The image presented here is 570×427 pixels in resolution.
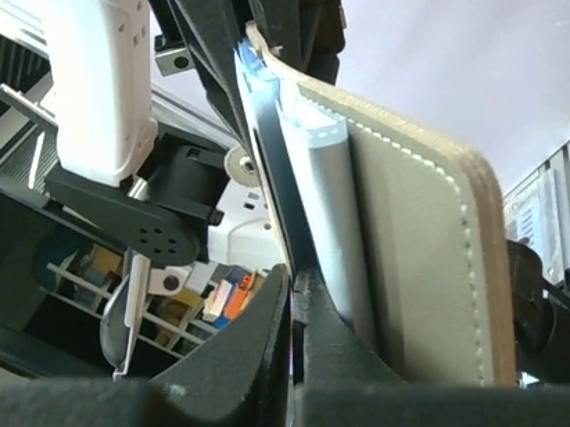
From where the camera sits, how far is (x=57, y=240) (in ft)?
16.418

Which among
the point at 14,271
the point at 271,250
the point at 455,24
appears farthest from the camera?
the point at 14,271

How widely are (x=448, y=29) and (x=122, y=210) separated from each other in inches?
16.26

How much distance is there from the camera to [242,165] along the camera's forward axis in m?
0.480

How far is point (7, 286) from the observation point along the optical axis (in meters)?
4.898

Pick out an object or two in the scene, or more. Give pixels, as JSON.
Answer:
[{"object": "thin dark strip", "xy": [278, 179]}]

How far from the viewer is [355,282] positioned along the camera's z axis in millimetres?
112

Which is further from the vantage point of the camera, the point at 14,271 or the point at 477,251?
the point at 14,271

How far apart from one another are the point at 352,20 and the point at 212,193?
1.041ft

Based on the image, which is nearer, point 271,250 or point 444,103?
point 271,250

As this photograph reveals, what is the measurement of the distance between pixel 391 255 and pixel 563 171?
657 mm

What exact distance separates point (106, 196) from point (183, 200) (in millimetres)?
56

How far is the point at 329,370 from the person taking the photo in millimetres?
82

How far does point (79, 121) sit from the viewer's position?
0.413 m

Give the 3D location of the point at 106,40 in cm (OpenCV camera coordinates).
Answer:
(-10.4, -10.1, 35.2)

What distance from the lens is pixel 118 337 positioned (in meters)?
0.680

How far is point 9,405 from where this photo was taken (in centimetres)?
3.4

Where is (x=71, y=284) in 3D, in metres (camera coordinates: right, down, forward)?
(-1.763, 0.590, 5.078)
